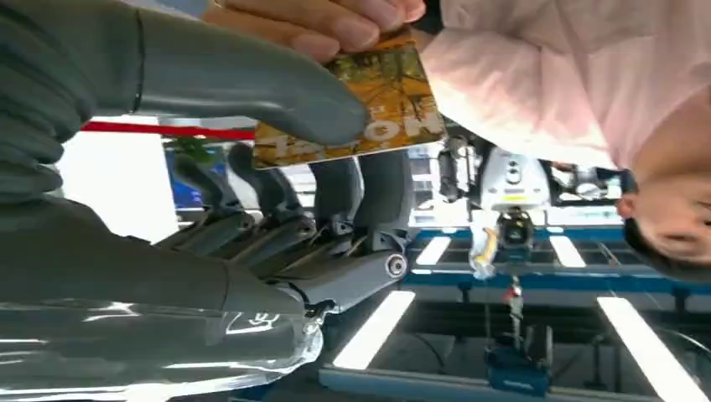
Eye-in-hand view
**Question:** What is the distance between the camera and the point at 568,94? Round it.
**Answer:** Approximately 41 cm.

